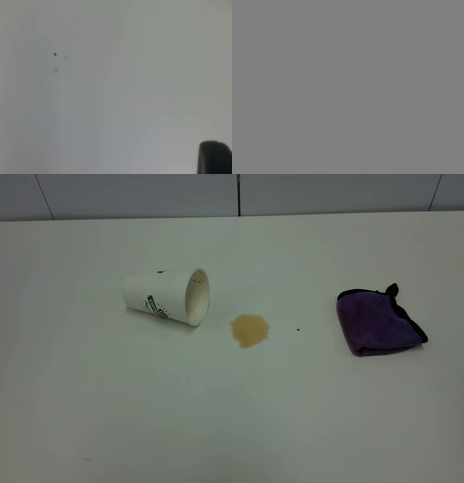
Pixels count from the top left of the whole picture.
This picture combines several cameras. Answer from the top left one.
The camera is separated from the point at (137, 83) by 20.9 inches.
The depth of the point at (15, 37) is 21.8 inches.
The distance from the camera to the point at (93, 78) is 21.0 inches.
